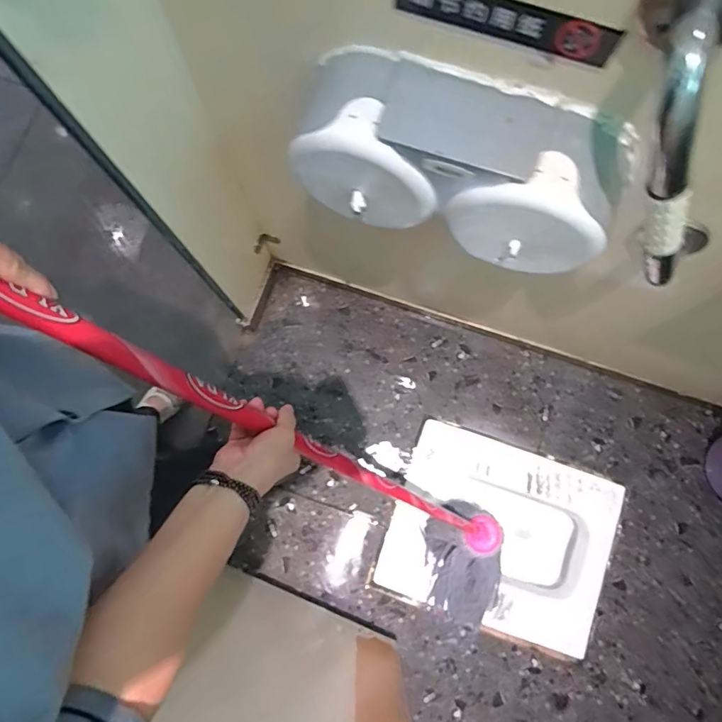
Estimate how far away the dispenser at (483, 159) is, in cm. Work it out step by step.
Edge pixels: (303, 114), (613, 209)
Physical size ≈ 36.6 cm
Size in the image = sqrt((613 - 303)^2 + (209 - 114)^2) = 324 px
Focal length ≈ 490 px
Distance from the camera = focal length * physical size / size in the image = 490 * 36.6 / 324 = 55.4 cm
